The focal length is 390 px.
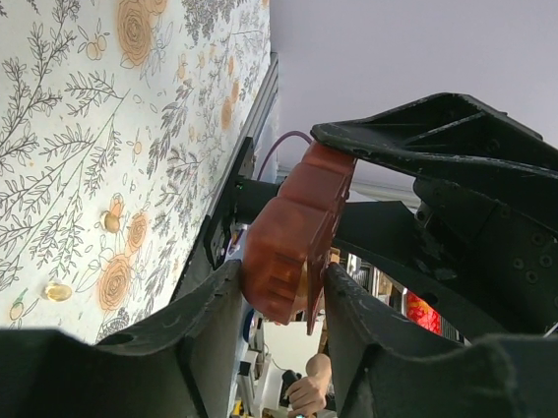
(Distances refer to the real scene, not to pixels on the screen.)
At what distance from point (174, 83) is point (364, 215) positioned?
0.665ft

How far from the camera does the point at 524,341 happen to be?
0.110 feet

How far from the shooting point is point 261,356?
1.034 metres

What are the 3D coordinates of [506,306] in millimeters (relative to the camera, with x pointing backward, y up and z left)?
(-176, -46, -107)

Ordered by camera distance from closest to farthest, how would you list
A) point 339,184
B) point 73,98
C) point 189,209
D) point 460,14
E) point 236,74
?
point 339,184
point 73,98
point 189,209
point 236,74
point 460,14

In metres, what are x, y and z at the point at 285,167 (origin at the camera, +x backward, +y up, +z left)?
(-0.932, 0.099, -0.017)

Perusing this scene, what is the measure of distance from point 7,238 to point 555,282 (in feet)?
0.794

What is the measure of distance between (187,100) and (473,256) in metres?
0.268

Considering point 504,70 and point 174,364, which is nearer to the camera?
point 174,364

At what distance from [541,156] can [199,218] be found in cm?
34.2

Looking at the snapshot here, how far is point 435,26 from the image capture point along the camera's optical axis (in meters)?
0.610

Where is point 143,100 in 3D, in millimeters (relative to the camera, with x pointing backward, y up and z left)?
(-273, 76, 96)

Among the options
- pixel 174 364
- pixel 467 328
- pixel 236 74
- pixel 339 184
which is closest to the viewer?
pixel 174 364

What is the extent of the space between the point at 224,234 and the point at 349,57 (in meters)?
0.400

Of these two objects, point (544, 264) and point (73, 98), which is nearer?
point (544, 264)

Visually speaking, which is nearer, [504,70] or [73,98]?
[73,98]

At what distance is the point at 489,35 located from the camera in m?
0.604

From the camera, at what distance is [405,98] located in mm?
719

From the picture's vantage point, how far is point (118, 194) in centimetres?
26.0

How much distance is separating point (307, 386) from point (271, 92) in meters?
0.657

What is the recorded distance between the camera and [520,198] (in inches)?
5.74

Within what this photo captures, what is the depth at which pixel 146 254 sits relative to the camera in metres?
0.316

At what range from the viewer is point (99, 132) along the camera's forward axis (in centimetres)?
23.1
